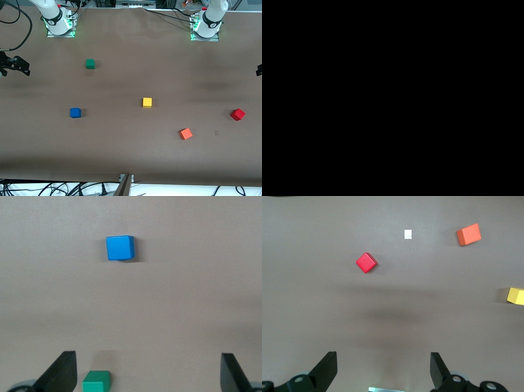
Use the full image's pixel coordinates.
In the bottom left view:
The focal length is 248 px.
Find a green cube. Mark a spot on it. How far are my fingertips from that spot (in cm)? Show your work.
Where the fingertips would meet: pixel (151, 359), depth ≈ 16.4 cm
Green cube: pixel (96, 386), depth ≈ 56.2 cm
Ahead = object depth - fingertip depth = 56.2 - 16.4 = 39.8 cm
Right of the fingertips ≈ -15.1 cm
Down from the fingertips ≈ 20.9 cm
Straight-line distance = √(ahead² + right² + down²) = √(39.8² + (-15.1)² + 20.9²) = 47.4 cm
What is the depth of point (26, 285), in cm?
58.8
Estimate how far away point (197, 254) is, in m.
0.561
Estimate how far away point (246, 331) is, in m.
0.576
